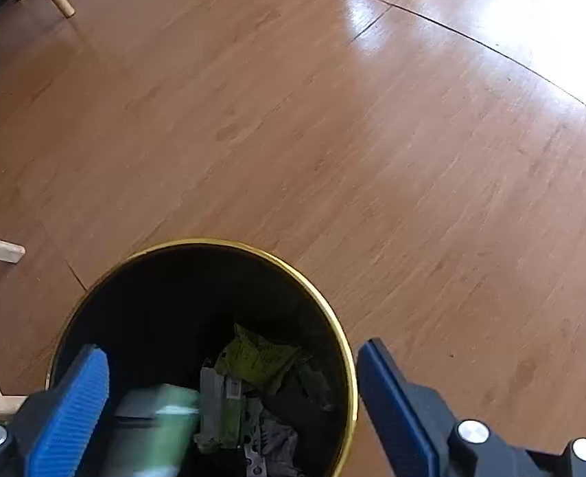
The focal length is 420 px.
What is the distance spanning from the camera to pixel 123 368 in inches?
14.54

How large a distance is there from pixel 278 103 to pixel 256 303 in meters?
0.423

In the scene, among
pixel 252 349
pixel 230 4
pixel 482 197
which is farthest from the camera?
pixel 230 4

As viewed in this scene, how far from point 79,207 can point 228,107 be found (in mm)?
326

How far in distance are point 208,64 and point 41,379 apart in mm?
666

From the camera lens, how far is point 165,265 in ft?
1.088

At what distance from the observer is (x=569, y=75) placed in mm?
621

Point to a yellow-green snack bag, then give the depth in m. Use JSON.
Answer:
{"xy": [256, 357], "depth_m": 0.458}

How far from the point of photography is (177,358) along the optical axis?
44.3 cm

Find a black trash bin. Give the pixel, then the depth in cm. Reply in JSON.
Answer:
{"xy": [304, 289], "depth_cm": 28.5}

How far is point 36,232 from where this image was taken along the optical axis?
690mm

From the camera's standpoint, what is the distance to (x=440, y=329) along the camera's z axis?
0.502 meters

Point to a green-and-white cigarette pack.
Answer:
(149,449)

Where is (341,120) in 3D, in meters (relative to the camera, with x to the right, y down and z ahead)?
(0.081, -0.190, 0.662)

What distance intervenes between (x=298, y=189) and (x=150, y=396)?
361 millimetres

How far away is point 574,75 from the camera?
619mm

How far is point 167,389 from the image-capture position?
42.3 cm

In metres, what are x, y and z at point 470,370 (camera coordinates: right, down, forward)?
(0.225, 0.160, 0.474)

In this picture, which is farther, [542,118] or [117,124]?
[117,124]

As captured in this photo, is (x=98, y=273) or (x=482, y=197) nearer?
(x=482, y=197)
